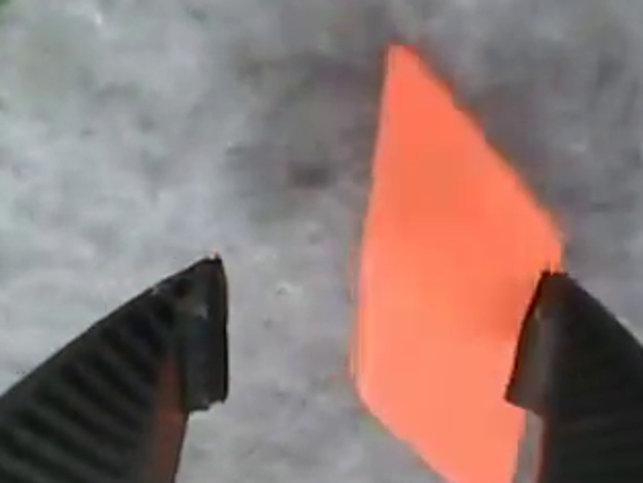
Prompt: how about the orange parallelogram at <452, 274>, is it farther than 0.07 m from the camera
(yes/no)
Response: Yes.

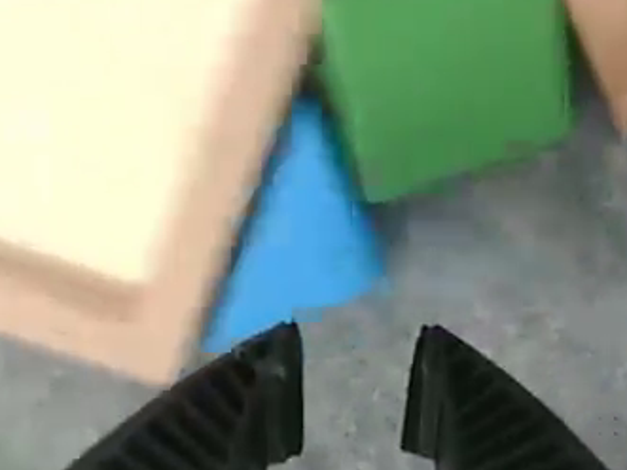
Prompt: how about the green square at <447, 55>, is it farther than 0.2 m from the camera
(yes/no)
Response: No.

